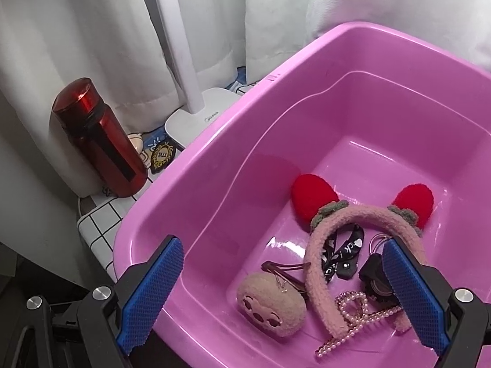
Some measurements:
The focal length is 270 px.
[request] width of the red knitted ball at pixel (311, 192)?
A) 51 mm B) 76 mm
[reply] A
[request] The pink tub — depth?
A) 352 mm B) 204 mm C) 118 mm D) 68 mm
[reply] A
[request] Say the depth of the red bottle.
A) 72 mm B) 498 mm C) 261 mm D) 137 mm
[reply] C
